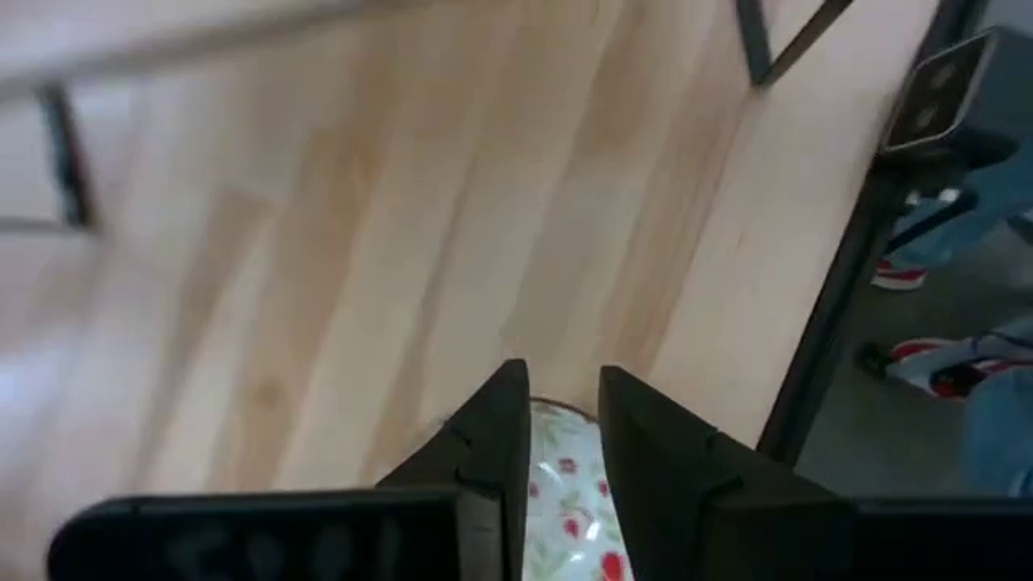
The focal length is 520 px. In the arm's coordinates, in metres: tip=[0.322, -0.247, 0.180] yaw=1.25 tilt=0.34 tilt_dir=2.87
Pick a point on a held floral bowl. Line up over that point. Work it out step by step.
Held floral bowl: pixel (570, 484)
Where the gripper would land: (546, 329)
Gap right in the picture ≈ 0.012 m
Gap up in the picture ≈ -0.076 m
Picture right, in the arm's axes = (cos(yaw), sin(yaw)) = (cos(1.25), sin(1.25)) = (0.315, 0.949)
Picture up, in the arm's axes = (-sin(yaw), cos(yaw)) = (-0.949, 0.315)
Move = gap right * picture right + gap up * picture up = 0.012 * (0.315, 0.949) + (-0.076) * (-0.949, 0.315) = (0.076, -0.013) m
Goal = tip + move = (0.322, -0.247) + (0.076, -0.013) = (0.398, -0.260) m
Distance to move = sqrt(0.076^2 + (-0.013)^2) = 0.077 m
Lined up before moving (within 0.02 m)? 0.077 >= 0.02, so no
